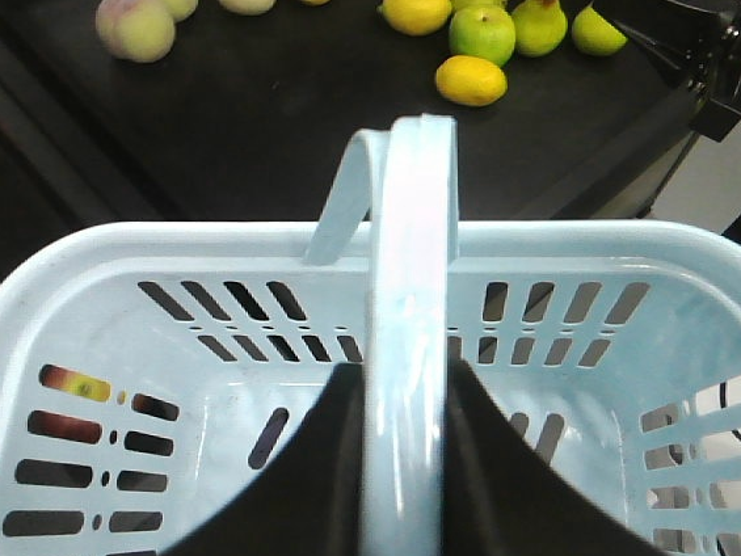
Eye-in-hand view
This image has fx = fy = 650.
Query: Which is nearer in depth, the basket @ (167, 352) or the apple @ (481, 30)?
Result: basket
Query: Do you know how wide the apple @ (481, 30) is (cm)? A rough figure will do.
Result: 8
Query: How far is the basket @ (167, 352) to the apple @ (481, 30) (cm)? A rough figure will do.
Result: 57
